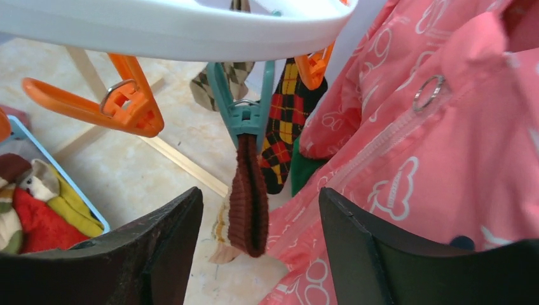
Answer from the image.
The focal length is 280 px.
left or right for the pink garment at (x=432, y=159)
Right.
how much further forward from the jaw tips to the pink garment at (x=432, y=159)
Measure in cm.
About 1.0 centimetres.
